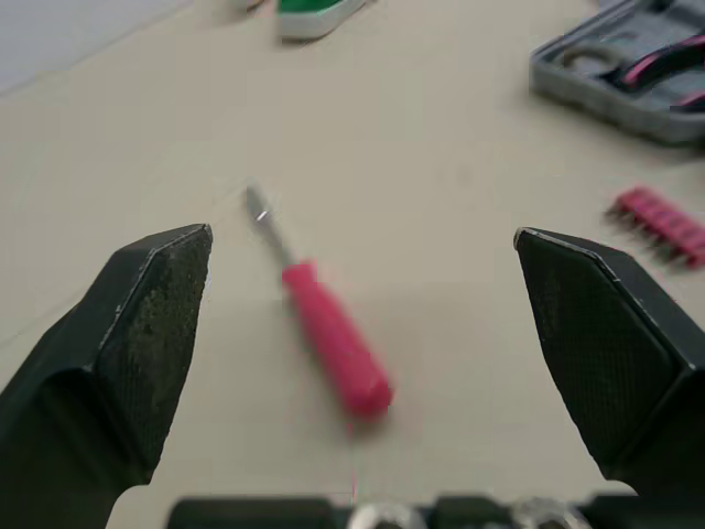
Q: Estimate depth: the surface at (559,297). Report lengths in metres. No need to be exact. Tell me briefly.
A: About 0.08 meters.
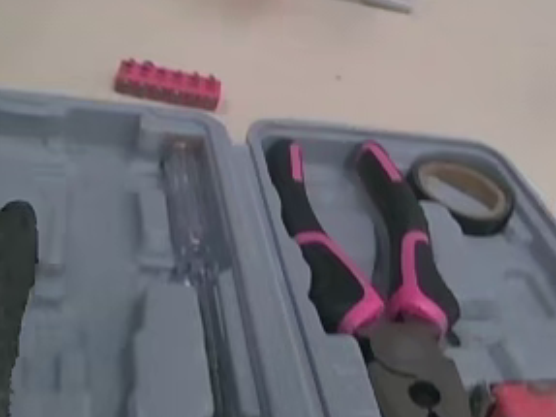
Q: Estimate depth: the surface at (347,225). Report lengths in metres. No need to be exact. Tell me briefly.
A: About 0.28 meters.
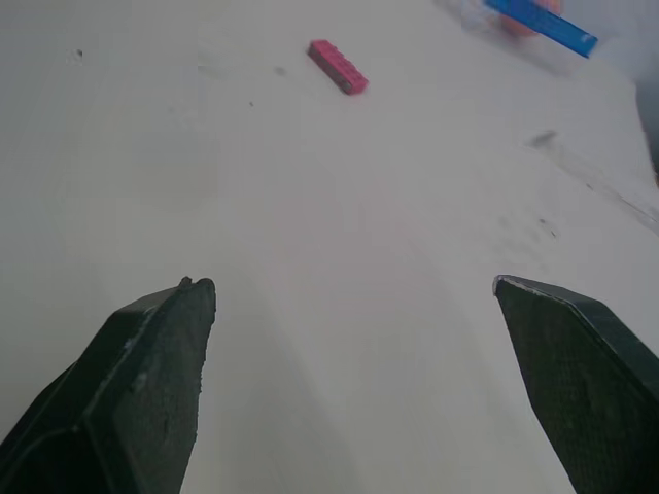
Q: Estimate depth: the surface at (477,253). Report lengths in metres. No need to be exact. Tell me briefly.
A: About 0.21 meters.
